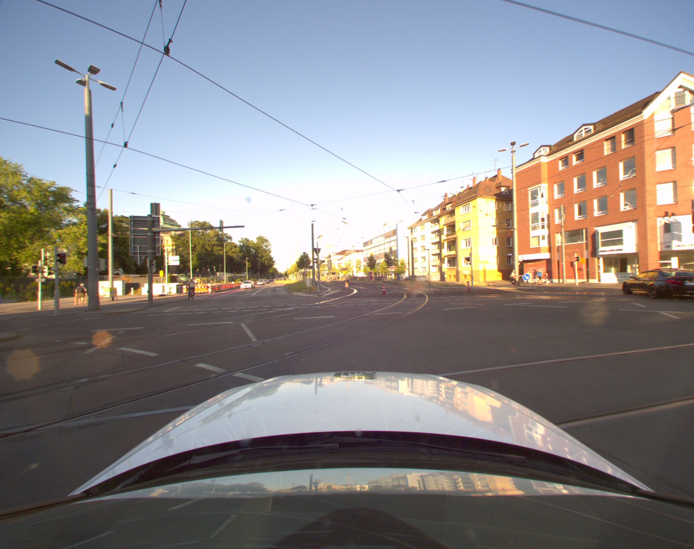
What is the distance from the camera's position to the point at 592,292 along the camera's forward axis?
1623 centimetres

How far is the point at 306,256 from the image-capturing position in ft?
136

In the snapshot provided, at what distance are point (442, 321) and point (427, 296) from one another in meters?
9.33

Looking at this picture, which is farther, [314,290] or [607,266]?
[607,266]

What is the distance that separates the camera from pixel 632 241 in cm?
2686

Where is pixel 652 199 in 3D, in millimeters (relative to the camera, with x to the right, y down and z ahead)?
(29610, -7138, 25559)

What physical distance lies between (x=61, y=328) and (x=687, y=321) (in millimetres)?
19464

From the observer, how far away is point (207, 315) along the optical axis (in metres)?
11.6

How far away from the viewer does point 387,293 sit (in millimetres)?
20437

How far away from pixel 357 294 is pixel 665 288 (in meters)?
16.7

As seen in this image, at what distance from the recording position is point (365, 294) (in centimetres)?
2080

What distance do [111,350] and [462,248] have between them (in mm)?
51653

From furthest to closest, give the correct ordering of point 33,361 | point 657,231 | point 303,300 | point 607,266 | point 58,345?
point 607,266 → point 657,231 → point 303,300 → point 58,345 → point 33,361

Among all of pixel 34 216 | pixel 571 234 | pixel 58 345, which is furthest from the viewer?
pixel 34 216

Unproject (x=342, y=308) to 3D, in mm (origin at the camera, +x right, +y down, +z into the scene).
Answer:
(-445, 1626, 11926)

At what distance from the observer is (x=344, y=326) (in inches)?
313

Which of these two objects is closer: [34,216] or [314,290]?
[314,290]

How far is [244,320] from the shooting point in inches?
379

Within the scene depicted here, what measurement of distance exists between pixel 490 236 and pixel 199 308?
1821 inches

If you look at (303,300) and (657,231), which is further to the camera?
(657,231)

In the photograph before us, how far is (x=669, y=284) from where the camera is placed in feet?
39.4

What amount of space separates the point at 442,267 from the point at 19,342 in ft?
201

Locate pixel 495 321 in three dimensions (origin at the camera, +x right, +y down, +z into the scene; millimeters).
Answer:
(4271, 1428, 7740)
